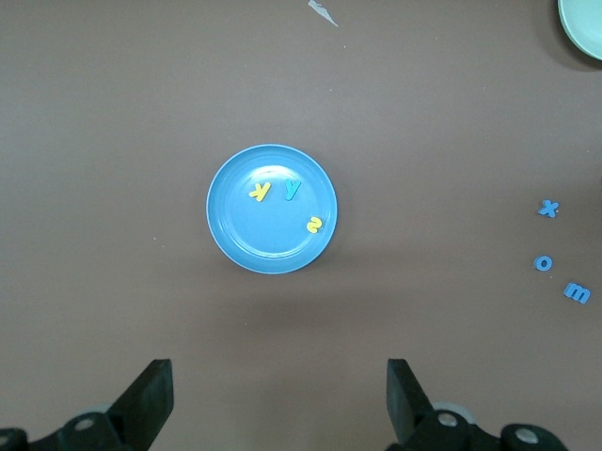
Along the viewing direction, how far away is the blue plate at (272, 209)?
Around 56.8 centimetres.
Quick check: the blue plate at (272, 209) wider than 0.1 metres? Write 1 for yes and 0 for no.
1
